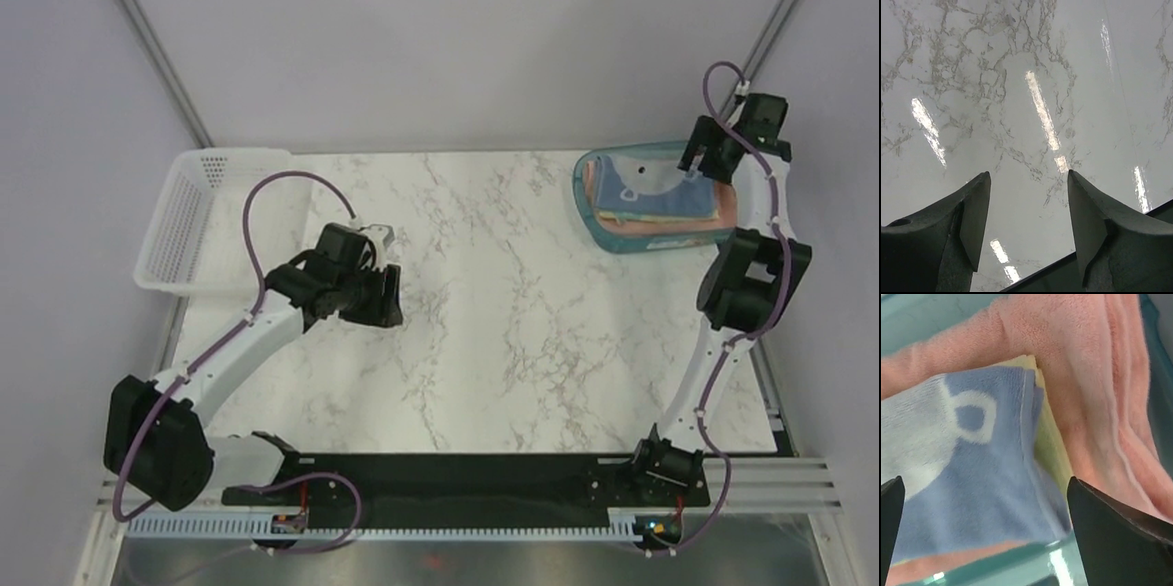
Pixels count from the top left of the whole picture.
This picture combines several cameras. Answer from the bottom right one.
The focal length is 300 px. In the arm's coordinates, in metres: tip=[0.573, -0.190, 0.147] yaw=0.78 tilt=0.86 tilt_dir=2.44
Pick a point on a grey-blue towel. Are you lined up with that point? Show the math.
Grey-blue towel: at (975, 491)
Going straight down, the gripper lands at: (992, 477)
Error right in the picture ~ -0.013 m
Error up in the picture ~ -0.011 m
Picture right, in the arm's axes = (cos(yaw), sin(yaw)) = (cos(0.78), sin(0.78)) = (0.711, 0.703)
Picture up, in the arm's axes = (-sin(yaw), cos(yaw)) = (-0.703, 0.711)
Move = error right * picture right + error up * picture up = -0.013 * (0.711, 0.703) + (-0.011) * (-0.703, 0.711) = (-0.002, -0.017) m
Goal = tip + move = (0.573, -0.190) + (-0.002, -0.017) = (0.571, -0.207) m
Length of the move = sqrt((-0.002)**2 + (-0.017)**2) = 0.017 m
Lined up (within 0.02 m)? 0.017 < 0.02, so yes
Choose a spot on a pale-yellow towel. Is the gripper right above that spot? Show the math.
Pale-yellow towel: at (1050, 441)
Going straight down, the gripper lands at: (992, 477)
Error right in the picture ~ 0.039 m
Error up in the picture ~ 0.024 m
Picture right, in the arm's axes = (cos(yaw), sin(yaw)) = (cos(0.78), sin(0.78)) = (0.711, 0.703)
Picture up, in the arm's axes = (-sin(yaw), cos(yaw)) = (-0.703, 0.711)
Move = error right * picture right + error up * picture up = 0.039 * (0.711, 0.703) + 0.024 * (-0.703, 0.711) = (0.011, 0.044) m
Goal = tip + move = (0.573, -0.190) + (0.011, 0.044) = (0.584, -0.146) m
Length of the move = sqrt(0.011**2 + 0.044**2) = 0.045 m
Lined up (within 0.02 m)? 0.045 >= 0.02, so no
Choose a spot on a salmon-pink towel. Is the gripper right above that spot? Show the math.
Salmon-pink towel: at (1089, 362)
Going straight down, the gripper lands at: (992, 477)
Error right in the picture ~ 0.055 m
Error up in the picture ~ 0.067 m
Picture right, in the arm's axes = (cos(yaw), sin(yaw)) = (cos(0.78), sin(0.78)) = (0.711, 0.703)
Picture up, in the arm's axes = (-sin(yaw), cos(yaw)) = (-0.703, 0.711)
Move = error right * picture right + error up * picture up = 0.055 * (0.711, 0.703) + 0.067 * (-0.703, 0.711) = (-0.008, 0.086) m
Goal = tip + move = (0.573, -0.190) + (-0.008, 0.086) = (0.565, -0.104) m
Length of the move = sqrt((-0.008)**2 + 0.086**2) = 0.086 m
Lined up (within 0.02 m)? 0.086 >= 0.02, so no
